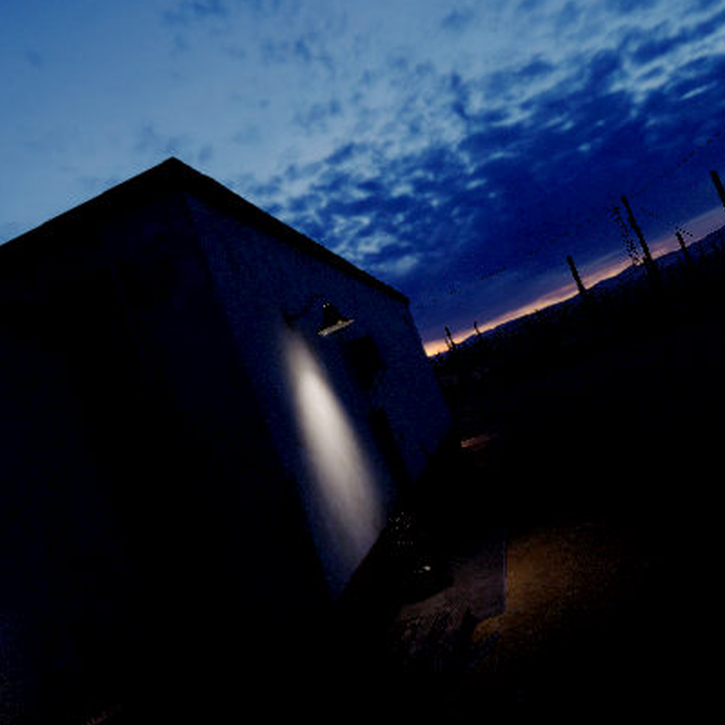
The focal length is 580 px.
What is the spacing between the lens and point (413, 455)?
35.3ft

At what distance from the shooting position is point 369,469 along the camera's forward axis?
7.76 m

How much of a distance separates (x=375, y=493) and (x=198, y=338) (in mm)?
3379

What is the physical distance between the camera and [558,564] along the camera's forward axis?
630 cm

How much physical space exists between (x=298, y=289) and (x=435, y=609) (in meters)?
4.27

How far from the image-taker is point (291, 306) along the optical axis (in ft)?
23.7

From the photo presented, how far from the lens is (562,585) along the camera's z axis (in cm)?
569

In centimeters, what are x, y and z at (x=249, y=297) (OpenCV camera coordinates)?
(-116, -68, 602)

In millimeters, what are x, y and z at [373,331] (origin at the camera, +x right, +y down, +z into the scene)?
(225, -620, 11557)

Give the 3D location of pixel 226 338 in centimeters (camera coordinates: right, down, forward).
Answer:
(-124, -22, 532)

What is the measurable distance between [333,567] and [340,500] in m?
0.95

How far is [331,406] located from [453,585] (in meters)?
2.57

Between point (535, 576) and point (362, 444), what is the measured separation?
2782 mm

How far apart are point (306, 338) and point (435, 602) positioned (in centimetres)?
344

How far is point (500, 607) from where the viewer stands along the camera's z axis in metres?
5.70

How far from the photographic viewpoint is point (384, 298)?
14.4 m

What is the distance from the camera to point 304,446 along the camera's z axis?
590cm

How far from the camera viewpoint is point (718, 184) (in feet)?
134
